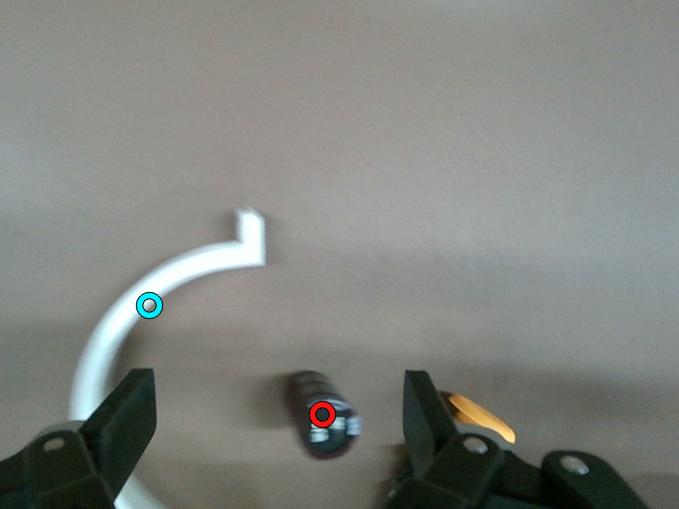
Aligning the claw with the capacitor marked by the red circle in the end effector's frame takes 1.6 centimeters to the right and 2.6 centimeters down.
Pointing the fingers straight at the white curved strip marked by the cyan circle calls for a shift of 6.7 centimeters to the left and 1.7 centimeters up.
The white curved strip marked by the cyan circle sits 22.7 centimeters from the camera.
